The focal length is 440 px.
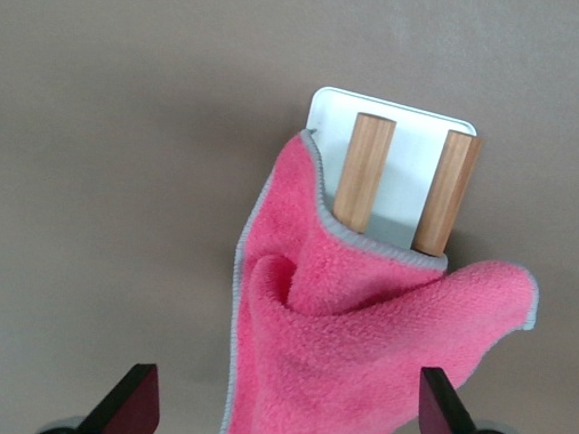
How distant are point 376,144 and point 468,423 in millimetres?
91

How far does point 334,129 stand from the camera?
0.27 m

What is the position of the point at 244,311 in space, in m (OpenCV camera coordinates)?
(-0.025, 0.053, 0.252)

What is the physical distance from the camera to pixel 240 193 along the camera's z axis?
0.30 metres

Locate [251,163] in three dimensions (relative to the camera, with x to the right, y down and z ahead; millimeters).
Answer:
(-25, -36, 296)

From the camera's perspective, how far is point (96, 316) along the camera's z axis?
355 millimetres

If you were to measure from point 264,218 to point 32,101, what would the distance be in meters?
0.19

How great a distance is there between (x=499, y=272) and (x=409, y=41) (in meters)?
0.14

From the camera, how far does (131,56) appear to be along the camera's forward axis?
0.29m

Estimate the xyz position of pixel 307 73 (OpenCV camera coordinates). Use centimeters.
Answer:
(1.2, -8.9, 27.2)

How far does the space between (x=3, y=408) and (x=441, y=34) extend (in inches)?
18.01

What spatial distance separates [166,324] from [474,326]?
236 millimetres

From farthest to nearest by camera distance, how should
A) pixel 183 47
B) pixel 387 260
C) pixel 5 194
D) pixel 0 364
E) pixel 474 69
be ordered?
pixel 0 364 → pixel 5 194 → pixel 183 47 → pixel 474 69 → pixel 387 260

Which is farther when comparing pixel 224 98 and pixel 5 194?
pixel 5 194

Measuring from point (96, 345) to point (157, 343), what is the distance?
5.1 cm

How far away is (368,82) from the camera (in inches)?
10.56

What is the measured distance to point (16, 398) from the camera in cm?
39.5

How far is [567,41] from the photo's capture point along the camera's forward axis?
243 millimetres

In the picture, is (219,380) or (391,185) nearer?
(391,185)

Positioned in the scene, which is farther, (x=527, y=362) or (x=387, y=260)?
(x=527, y=362)

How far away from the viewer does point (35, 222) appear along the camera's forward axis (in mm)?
337

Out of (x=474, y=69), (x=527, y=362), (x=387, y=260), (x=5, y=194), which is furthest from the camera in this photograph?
(x=5, y=194)

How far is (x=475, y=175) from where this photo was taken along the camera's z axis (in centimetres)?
27.5
